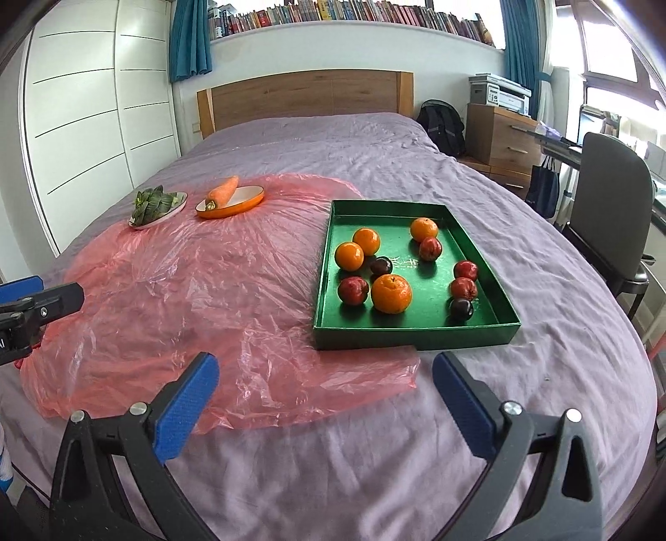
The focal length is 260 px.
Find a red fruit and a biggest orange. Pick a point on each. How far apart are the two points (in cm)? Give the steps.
Red fruit: at (352, 290), depth ≈ 27.6 cm
Biggest orange: at (391, 291), depth ≈ 26.3 cm
Difference across the image ≈ 4.0 cm
Depth difference = 27.6 - 26.3 = 1.3 cm
Distance = √(difference across the image² + depth difference²) = √(4.0² + 1.3²) = 4.2 cm
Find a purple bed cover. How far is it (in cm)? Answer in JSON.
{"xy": [341, 476], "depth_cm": 14.4}
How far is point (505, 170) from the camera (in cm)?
129.8
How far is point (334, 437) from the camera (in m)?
0.170
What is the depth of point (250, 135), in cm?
127.5
